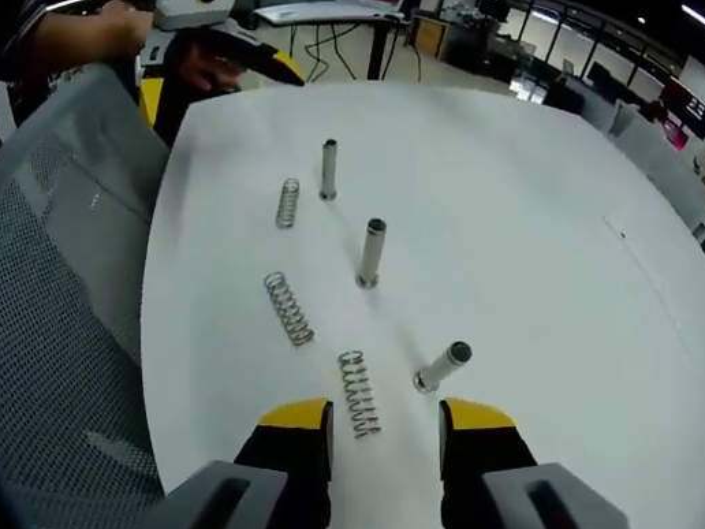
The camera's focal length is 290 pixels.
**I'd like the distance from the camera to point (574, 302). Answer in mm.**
214

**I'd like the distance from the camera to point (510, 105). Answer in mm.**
558

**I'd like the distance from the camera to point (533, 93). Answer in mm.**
3310

